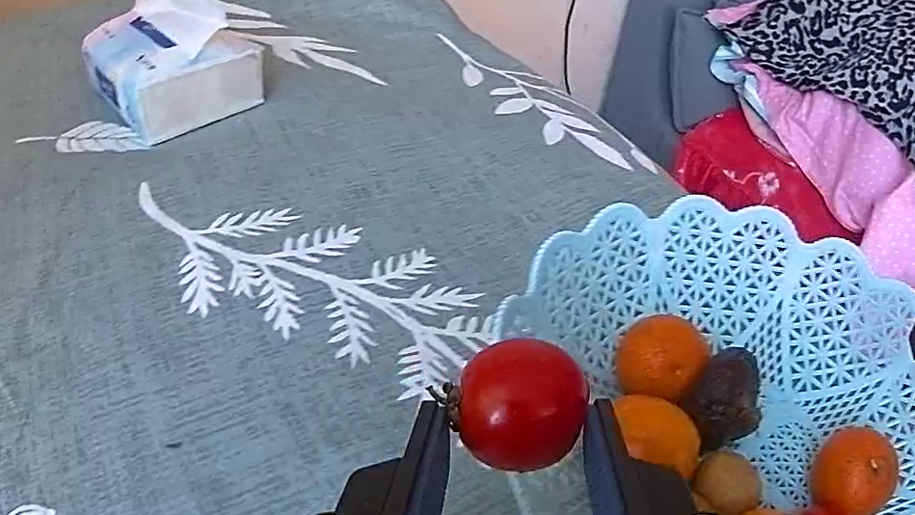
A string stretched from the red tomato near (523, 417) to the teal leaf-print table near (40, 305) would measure 0.24 meters.
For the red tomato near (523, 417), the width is 0.03 meters.
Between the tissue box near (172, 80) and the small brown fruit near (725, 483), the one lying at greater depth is the tissue box.
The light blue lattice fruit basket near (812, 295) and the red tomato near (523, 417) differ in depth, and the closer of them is the red tomato.
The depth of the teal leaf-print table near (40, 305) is 0.21 meters.
